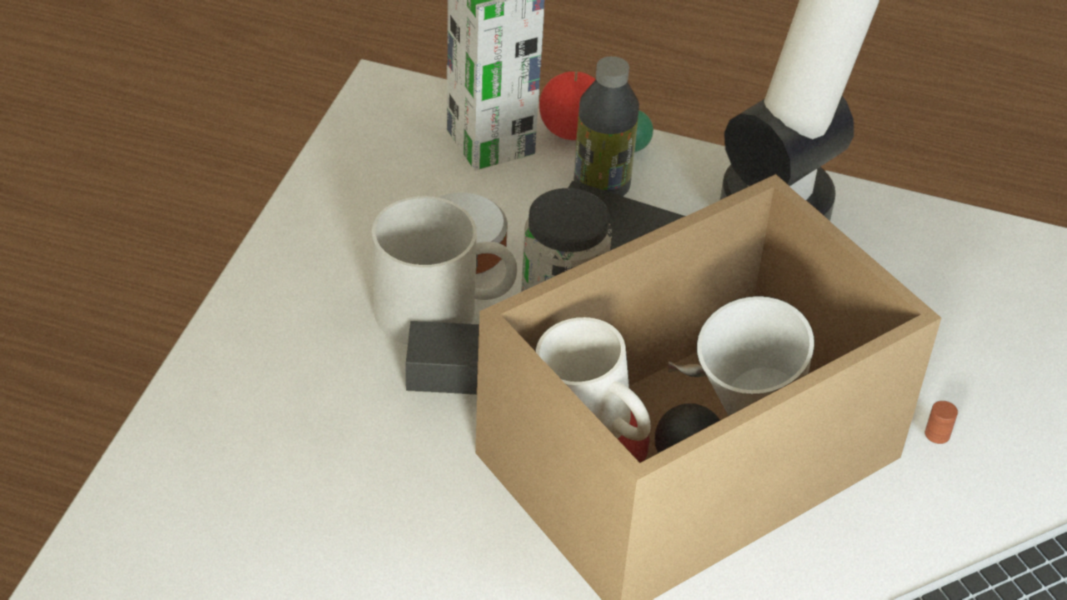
Q: which is deeper the box at (x=443, y=357) or the surface at (x=704, y=5)
Tell me briefly.
A: The surface at (x=704, y=5).
Q: which is deeper the surface at (x=333, y=162) or the mug at (x=591, y=360)
Tell me briefly.
A: The surface at (x=333, y=162).
Q: which is deeper the surface at (x=445, y=4) or the bottle at (x=607, y=129)
Tell me briefly.
A: The surface at (x=445, y=4).
Q: which is deeper the surface at (x=698, y=397) or the surface at (x=608, y=444)
Tell me briefly.
A: The surface at (x=698, y=397).
